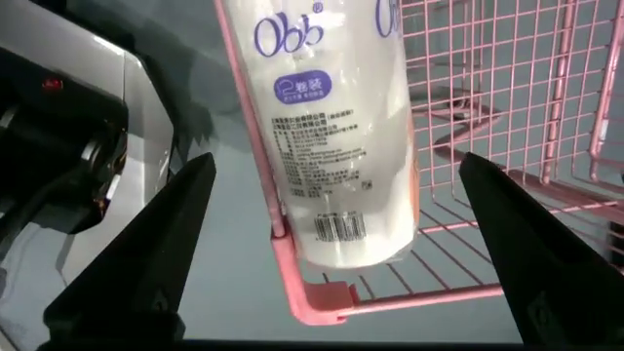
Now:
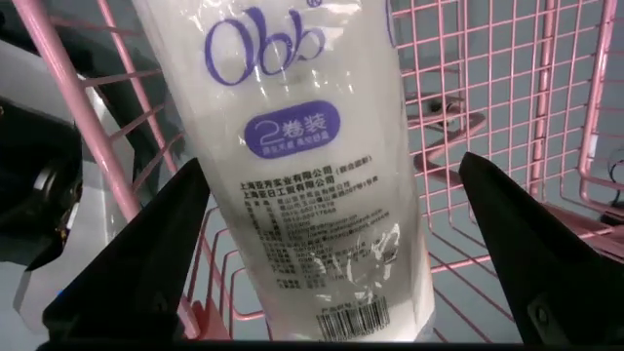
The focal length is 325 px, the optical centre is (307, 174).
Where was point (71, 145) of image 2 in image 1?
[118, 119]
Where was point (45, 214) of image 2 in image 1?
[86, 184]
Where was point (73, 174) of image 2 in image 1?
[112, 149]
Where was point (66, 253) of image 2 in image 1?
[106, 220]
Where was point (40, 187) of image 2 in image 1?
[87, 158]
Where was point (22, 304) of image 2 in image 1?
[64, 265]
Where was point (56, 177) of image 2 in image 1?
[100, 150]
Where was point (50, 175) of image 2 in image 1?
[95, 147]
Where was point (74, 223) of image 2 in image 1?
[115, 193]
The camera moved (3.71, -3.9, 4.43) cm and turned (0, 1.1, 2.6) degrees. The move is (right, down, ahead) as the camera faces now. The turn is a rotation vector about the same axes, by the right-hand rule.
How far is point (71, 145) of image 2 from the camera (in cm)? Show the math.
Same point in image 1: (118, 119)
Lens distortion: small
Corrected for the turn = (118, 119) rotated by (0, -1.1, -2.6) degrees = (107, 127)
Shift in x = 107 - 71 = 36 px
Pixels from centre = 107 - 307 = -200 px
Depth = (focal length * move right - pixels from centre * move ahead) / shift = (325 * 3.71 - (-200) * 4.43) / 36 = (1205.75 - (-886)) / 36 = 2091.75 / 36 = 58.1 cm
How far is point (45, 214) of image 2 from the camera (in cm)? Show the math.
Same point in image 1: (86, 184)
Lens distortion: small
Corrected for the turn = (86, 184) rotated by (0, -1.1, -2.6) degrees = (77, 194)
Shift in x = 77 - 45 = 32 px
Pixels from centre = 77 - 307 = -230 px
Depth = (focal length * move right - pixels from centre * move ahead) / shift = (325 * 3.71 - (-230) * 4.43) / 32 = (1205.75 - (-1018.9)) / 32 = 2224.65 / 32 = 69.5 cm
